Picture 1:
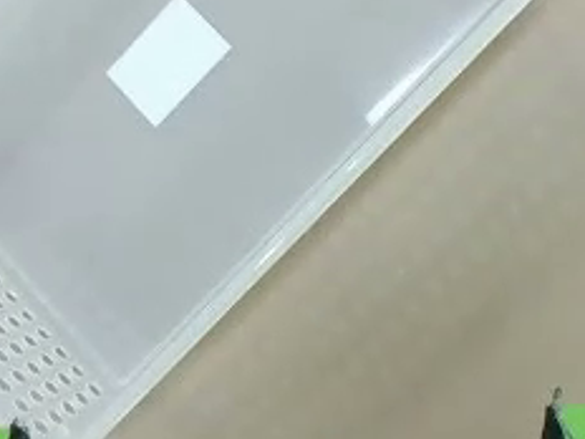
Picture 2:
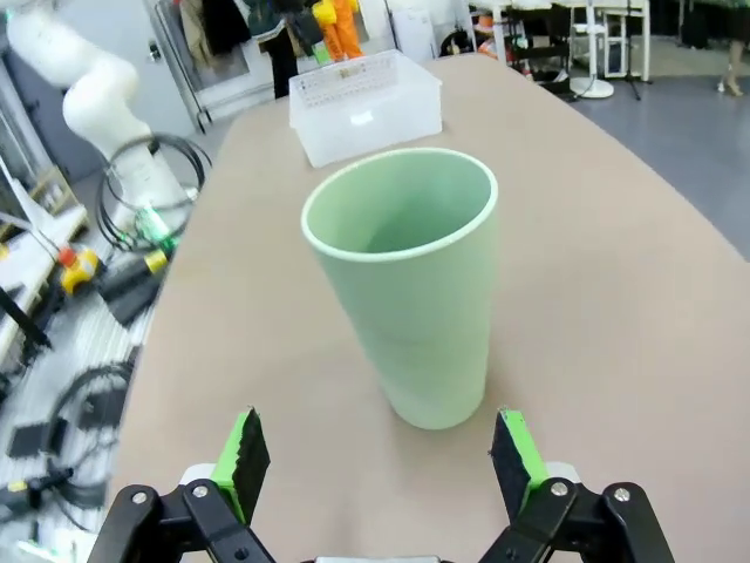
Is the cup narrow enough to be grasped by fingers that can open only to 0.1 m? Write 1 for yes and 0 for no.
1
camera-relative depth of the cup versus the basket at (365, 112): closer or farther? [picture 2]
closer
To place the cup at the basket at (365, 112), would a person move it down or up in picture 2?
up
